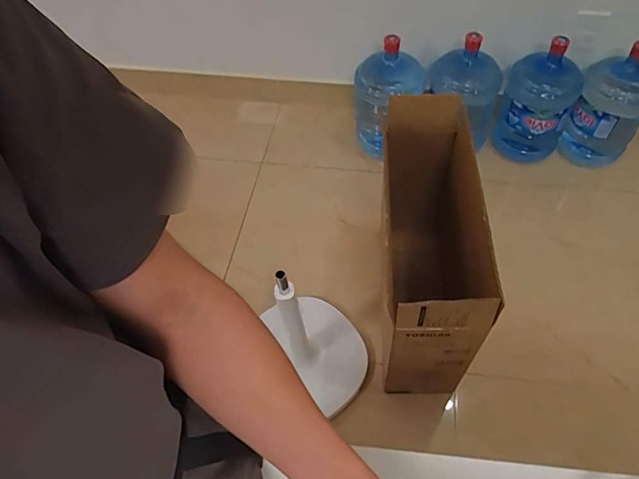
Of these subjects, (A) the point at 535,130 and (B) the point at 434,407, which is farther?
(A) the point at 535,130

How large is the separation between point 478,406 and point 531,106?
1045 mm

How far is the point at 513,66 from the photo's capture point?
174.5cm

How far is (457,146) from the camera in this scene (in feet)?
4.004

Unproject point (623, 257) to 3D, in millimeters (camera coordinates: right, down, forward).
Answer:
(1099, 63, 1560)

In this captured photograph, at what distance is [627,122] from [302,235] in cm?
126.5

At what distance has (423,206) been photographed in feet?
4.620

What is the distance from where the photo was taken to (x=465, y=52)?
1534 mm

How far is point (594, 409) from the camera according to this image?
1.288 m

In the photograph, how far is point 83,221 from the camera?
283mm

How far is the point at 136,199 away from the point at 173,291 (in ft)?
0.261

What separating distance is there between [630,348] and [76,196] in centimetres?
160.1

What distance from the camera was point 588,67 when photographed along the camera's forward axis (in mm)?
1661

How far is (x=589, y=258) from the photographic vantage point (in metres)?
1.598

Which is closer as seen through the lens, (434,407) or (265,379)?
(265,379)

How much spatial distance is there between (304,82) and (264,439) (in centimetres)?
181.9

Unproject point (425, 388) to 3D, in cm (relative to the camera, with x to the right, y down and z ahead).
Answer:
(30.2, 42.5, 127.9)

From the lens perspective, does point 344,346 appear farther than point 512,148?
No

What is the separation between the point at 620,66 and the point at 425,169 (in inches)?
32.93

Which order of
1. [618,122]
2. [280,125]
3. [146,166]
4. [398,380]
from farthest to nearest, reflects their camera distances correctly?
[280,125] → [618,122] → [398,380] → [146,166]

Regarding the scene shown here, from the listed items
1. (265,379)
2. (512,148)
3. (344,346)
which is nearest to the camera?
(265,379)

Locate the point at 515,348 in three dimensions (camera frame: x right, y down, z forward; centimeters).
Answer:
(63.9, 35.7, 144.2)

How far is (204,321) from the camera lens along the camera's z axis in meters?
0.379
